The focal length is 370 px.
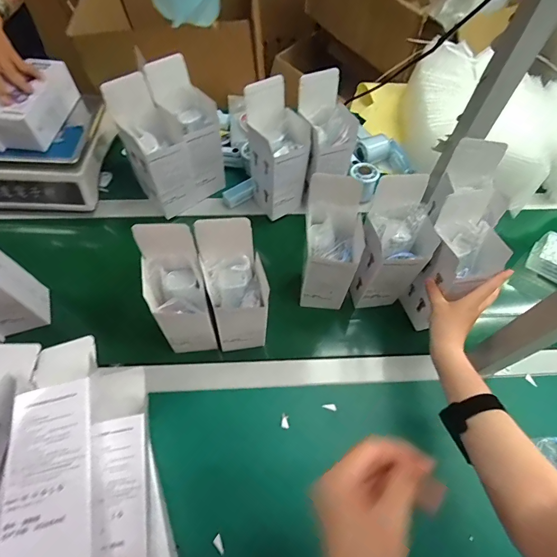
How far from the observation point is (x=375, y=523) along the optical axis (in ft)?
0.81

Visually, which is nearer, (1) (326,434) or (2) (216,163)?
(1) (326,434)

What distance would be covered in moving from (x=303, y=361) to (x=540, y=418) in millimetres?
386

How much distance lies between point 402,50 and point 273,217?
0.84 meters

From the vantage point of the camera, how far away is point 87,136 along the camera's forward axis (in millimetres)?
679

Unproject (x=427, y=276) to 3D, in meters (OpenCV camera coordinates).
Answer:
(0.230, -0.003, 0.569)

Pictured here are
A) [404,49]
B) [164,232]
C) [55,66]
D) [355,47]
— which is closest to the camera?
[164,232]

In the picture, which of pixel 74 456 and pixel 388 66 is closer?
pixel 74 456

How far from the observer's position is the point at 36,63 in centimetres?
67.2

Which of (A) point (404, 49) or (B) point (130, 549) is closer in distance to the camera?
(B) point (130, 549)

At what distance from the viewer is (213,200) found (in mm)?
739

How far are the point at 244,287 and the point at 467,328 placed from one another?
30.7 cm

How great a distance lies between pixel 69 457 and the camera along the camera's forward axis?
340 mm

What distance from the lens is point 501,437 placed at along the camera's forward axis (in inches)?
15.54

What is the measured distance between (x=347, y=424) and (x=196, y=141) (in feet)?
1.77

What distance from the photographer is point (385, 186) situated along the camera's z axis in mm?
509

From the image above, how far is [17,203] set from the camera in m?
0.70

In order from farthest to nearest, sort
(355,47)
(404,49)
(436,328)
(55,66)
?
(355,47) > (404,49) > (55,66) > (436,328)

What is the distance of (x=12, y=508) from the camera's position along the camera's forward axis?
31.5cm

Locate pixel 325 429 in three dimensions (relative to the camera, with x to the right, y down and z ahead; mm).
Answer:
(72, 229, 560)

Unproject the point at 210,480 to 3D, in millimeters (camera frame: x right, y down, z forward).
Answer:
(-97, 286, 522)

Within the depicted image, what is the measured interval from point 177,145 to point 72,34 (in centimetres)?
39.5

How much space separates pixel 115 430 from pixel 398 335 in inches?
20.03
